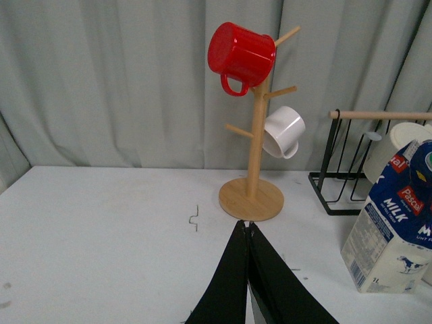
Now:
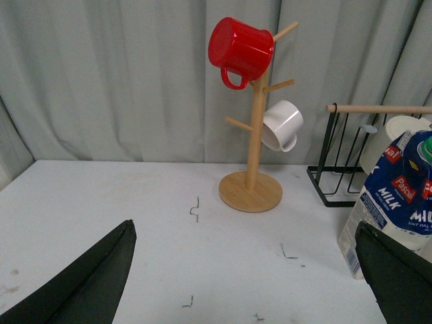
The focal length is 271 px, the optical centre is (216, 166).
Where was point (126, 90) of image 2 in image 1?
[124, 95]
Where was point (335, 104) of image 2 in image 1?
[337, 110]
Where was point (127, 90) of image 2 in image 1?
[125, 96]
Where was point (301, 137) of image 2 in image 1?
[303, 143]
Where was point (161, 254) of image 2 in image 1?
[159, 265]
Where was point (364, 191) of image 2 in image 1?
[369, 201]
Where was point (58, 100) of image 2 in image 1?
[54, 105]
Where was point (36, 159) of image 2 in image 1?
[32, 165]
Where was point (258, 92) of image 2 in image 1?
[259, 99]
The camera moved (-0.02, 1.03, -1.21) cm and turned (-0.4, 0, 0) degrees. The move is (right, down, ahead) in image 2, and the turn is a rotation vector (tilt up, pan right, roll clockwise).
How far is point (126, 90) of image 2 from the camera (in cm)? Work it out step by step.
Match in image 1: (124, 95)
Lens distortion: small
Corrected for the turn = (124, 95) rotated by (0.4, 0, 0) degrees = (124, 93)
Disparity in y = 93 − 90 = 3 px, too small to triangulate
Depth by eye ≈ 51.8 cm
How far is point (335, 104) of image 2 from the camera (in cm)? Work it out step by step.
Match in image 1: (337, 110)
Lens distortion: small
Corrected for the turn = (337, 110) rotated by (0.4, 0, 0) degrees = (337, 108)
Disparity in y = 108 − 104 = 4 px, too small to triangulate
Depth by eye ≈ 47.5 cm
